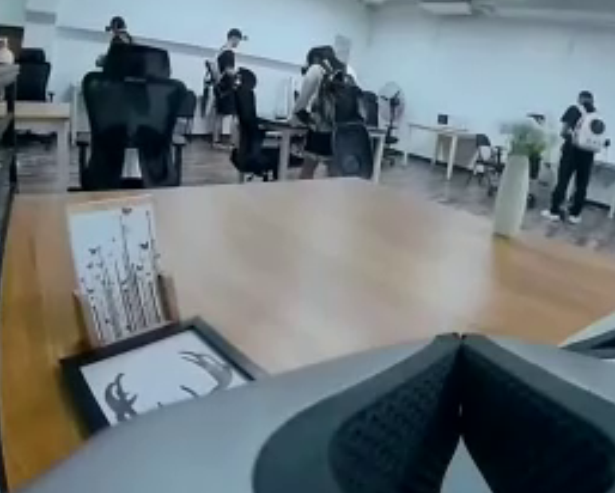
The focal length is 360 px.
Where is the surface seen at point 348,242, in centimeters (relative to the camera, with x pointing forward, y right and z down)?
(72.6, 7.8, -0.6)

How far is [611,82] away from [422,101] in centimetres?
331.8

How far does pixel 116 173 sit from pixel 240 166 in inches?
52.08

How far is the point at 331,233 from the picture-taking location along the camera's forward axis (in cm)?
76.7

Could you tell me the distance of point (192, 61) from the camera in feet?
17.818

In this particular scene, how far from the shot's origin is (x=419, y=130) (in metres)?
5.919

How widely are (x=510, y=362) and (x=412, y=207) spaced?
3.169 ft

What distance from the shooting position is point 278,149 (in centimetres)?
314.7

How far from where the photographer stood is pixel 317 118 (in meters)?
2.648

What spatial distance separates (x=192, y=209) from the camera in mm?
838

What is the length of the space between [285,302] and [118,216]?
9.00 inches

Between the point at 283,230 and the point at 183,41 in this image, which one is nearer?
the point at 283,230

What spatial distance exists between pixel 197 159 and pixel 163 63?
10.318 ft

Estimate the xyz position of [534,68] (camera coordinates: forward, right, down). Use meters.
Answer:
(4.370, 3.392, -2.759)

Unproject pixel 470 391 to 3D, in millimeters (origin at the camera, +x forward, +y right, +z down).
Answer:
(97, 43, 44)

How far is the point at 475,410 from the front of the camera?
0.096 m

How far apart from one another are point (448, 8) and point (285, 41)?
2948mm

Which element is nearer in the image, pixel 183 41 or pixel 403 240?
pixel 403 240

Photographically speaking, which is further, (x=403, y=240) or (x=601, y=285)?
(x=403, y=240)

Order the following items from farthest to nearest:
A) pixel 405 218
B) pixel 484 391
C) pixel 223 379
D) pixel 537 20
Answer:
pixel 537 20 > pixel 405 218 > pixel 223 379 > pixel 484 391

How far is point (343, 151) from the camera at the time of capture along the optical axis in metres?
2.716

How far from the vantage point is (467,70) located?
5.221 m

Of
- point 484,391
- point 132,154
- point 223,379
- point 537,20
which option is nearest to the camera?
point 484,391
